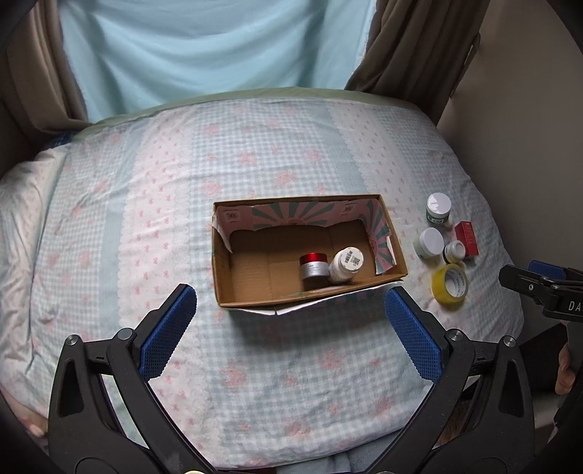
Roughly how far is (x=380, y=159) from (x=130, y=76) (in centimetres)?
102.2

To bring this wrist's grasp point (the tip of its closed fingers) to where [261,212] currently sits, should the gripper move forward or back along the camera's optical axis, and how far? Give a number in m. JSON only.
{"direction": "forward", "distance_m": 0.284}

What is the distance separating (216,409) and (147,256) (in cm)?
35.4

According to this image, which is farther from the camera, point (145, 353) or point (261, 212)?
point (261, 212)

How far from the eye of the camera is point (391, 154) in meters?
0.610

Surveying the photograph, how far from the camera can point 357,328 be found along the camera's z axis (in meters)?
0.396

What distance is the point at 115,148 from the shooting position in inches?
22.33

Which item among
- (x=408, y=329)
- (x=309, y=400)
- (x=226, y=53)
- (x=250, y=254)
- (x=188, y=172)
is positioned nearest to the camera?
(x=408, y=329)

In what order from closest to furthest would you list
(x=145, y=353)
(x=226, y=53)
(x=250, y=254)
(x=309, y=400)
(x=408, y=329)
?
1. (x=145, y=353)
2. (x=408, y=329)
3. (x=309, y=400)
4. (x=250, y=254)
5. (x=226, y=53)

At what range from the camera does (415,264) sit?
460 mm

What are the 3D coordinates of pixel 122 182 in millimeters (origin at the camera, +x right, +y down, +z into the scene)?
(-496, -127, 514)

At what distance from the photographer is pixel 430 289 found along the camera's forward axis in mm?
434

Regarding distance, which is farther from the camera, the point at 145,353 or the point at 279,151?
the point at 279,151

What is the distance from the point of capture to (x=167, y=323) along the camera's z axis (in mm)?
80

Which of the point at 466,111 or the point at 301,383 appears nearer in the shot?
the point at 301,383

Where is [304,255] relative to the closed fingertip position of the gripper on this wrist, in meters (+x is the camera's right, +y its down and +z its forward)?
(0.027, 0.025, 0.329)

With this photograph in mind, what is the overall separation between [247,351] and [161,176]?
484 millimetres

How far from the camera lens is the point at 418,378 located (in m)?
0.331

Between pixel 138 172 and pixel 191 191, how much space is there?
21.4 cm

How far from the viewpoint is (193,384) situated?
0.318 meters

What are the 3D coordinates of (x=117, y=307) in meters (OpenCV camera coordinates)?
(-0.386, 0.182, 0.364)

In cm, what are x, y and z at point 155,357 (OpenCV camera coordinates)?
(-5.3, 5.2, 6.5)

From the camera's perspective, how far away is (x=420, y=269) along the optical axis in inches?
17.94

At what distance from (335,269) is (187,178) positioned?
0.423m

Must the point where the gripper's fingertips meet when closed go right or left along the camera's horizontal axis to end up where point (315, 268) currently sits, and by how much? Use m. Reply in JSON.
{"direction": "right", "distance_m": 0.044}

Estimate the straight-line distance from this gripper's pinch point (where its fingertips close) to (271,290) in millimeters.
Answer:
303

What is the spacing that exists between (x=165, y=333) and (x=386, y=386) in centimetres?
44.1
